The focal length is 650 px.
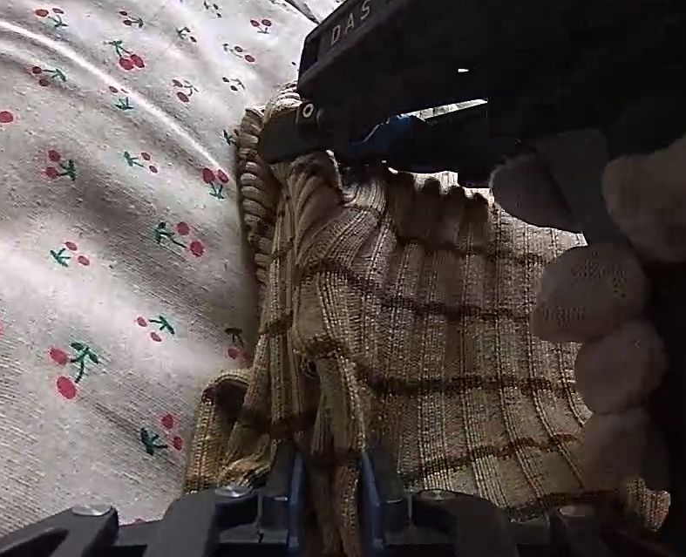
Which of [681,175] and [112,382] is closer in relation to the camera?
[681,175]

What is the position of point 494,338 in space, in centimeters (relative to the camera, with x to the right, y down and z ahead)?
(4.6, 1.8, 19.3)

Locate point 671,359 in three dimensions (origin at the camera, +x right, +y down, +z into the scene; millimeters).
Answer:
(73, 17, 131)

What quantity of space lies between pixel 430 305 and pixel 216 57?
177 mm

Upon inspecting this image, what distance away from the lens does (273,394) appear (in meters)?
0.165

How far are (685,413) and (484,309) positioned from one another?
0.267ft

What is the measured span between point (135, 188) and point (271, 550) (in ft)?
0.482

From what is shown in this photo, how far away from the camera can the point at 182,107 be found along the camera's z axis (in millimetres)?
249

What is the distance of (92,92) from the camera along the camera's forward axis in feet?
0.720

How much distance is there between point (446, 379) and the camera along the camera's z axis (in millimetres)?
177

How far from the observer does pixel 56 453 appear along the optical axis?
132 millimetres

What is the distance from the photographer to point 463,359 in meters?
0.184

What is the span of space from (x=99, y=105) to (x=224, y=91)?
0.073m

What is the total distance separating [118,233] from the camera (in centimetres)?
19.9

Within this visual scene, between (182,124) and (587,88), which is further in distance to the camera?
(182,124)

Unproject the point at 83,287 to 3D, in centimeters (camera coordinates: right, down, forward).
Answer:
(-7.3, 0.2, 17.4)

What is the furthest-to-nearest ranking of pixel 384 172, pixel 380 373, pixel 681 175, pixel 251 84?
pixel 251 84 > pixel 384 172 > pixel 380 373 > pixel 681 175

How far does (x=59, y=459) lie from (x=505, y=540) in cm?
9.9

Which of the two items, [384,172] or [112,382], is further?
[384,172]

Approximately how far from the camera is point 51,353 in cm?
14.9

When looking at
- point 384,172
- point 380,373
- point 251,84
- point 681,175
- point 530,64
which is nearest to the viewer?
point 681,175

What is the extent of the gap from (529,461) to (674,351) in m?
0.055

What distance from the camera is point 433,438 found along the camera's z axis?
0.167 m
